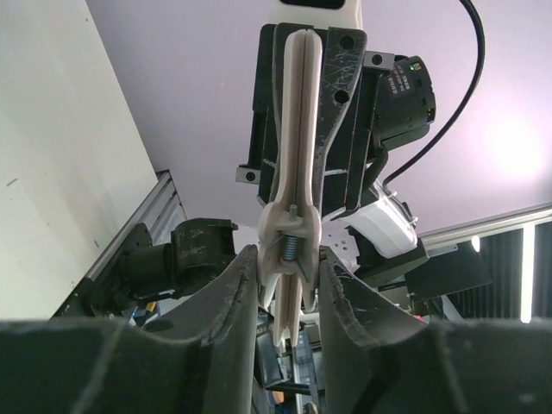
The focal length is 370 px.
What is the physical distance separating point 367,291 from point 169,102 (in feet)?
2.251

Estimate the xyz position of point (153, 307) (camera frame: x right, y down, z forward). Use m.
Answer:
(-0.176, 0.145, 0.542)

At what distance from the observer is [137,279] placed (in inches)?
18.56

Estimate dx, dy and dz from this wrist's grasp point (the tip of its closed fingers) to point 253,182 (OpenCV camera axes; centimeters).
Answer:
(-2.0, -3.4, 8.8)

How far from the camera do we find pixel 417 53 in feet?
2.226

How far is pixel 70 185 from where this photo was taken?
1.433 ft

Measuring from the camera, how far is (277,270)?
0.469ft

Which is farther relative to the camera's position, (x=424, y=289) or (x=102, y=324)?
(x=424, y=289)

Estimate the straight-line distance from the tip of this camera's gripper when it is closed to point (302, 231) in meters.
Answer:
0.019

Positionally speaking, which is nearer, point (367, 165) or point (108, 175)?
point (367, 165)

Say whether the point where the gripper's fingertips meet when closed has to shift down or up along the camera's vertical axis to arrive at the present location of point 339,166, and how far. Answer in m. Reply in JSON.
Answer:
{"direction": "up", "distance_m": 0.042}

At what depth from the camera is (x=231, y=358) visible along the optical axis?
2.97 inches

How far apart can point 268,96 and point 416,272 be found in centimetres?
91.4

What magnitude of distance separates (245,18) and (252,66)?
80 millimetres

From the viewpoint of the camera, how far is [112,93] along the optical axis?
0.602m

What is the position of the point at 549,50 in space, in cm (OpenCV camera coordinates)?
(52.0, -29.7, 67.4)

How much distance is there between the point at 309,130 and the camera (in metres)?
0.120

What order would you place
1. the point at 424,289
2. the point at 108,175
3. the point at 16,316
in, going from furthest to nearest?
the point at 424,289
the point at 108,175
the point at 16,316

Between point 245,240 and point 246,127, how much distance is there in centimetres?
31.1

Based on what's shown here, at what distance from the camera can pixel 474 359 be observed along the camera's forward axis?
0.031m

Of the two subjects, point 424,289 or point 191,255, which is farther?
point 424,289

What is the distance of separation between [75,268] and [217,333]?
404 mm

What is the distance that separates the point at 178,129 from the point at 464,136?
0.576m

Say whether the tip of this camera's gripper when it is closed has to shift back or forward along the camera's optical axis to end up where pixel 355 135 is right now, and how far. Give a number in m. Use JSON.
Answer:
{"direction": "forward", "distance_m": 0.070}

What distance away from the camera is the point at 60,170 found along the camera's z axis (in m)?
0.427

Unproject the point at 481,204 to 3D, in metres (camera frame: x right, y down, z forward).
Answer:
(0.465, -0.005, 0.813)

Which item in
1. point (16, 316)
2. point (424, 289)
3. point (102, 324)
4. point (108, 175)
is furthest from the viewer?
point (424, 289)
